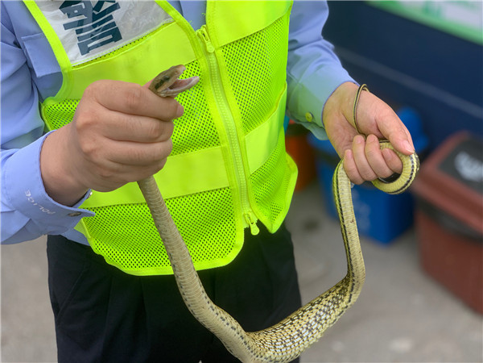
Seen from the camera, the shirt cuff at pixel (36, 194) lies at a depth of 99.1 centimetres.
The camera is separated from the vest zipper by 110.4 centimetres.
The 3D distance between the shirt cuff at pixel (36, 194) and the vest zipper at pixel (229, 127) comes to 24.6 centimetres.
